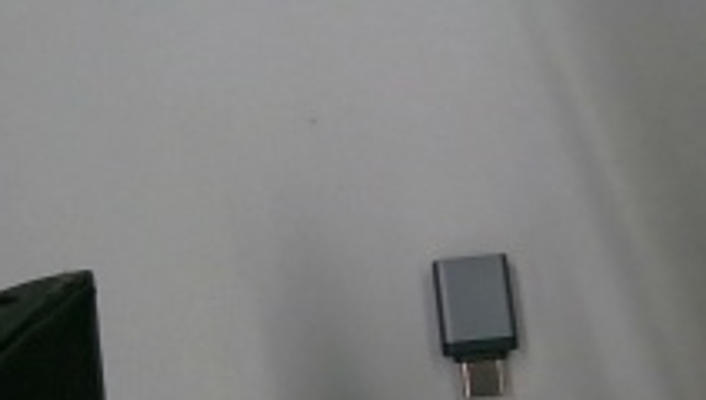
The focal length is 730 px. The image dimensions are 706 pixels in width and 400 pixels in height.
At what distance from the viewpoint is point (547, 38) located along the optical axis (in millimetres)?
159

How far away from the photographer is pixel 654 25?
158 millimetres

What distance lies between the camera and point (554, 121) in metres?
0.153

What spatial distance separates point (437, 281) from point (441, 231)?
11 millimetres

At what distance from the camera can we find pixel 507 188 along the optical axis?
15.0 centimetres

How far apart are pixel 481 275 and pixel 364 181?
0.103 feet

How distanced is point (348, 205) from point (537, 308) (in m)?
0.044

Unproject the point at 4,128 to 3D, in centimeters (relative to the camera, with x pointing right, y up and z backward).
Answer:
(-7.6, 1.5, -16.2)

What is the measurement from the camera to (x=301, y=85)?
0.160 m

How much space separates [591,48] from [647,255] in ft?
0.153

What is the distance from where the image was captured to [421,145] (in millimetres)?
154

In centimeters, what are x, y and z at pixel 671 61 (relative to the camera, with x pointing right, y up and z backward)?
(6.9, 3.0, -15.5)

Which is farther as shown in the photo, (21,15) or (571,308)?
(21,15)

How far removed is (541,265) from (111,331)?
0.088 m

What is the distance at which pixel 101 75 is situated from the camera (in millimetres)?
164

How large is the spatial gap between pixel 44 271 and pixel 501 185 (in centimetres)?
9.6

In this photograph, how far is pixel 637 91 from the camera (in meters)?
0.154

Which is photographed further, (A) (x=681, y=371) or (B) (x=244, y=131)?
(B) (x=244, y=131)

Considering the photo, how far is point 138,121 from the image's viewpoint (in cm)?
16.0

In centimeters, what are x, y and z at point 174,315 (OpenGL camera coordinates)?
(-3.6, -2.3, -14.7)
